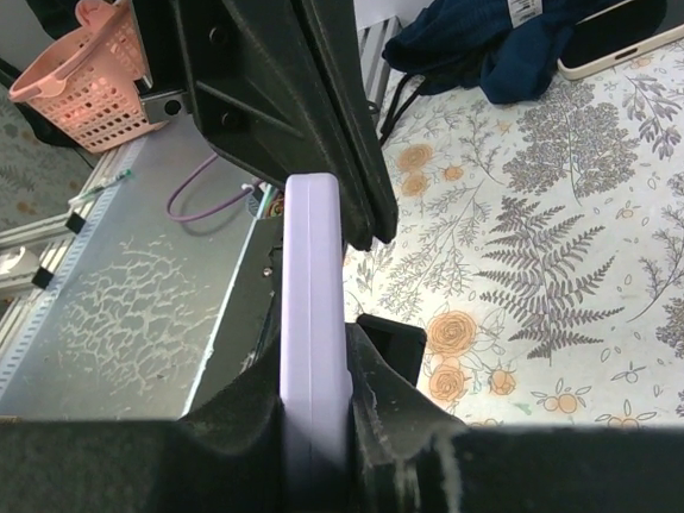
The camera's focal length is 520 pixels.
Question: How far into the scene is pixel 5,150, counting from the camera? Tell me briefly.
Answer: Around 199.4 cm.

Question: Q: distance between pixel 446,55 and pixel 471,72? Tell me briefly.
Answer: Somewhere around 3.5 cm.

Question: Given 100 cm, is pixel 446,55 nearer the camera than that?
Answer: Yes.

Question: Which is closest to the camera between pixel 471,72 and pixel 328,136? Tell me briefly.
Answer: Pixel 328,136 is nearer.

